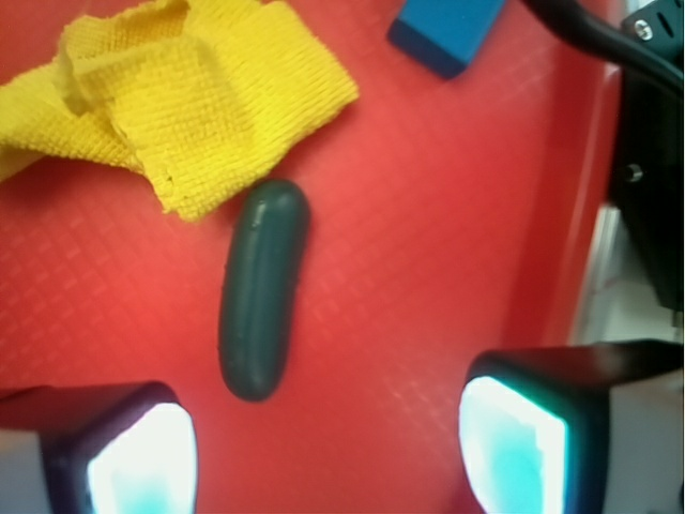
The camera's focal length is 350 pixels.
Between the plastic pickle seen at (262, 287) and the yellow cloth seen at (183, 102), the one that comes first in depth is the yellow cloth.
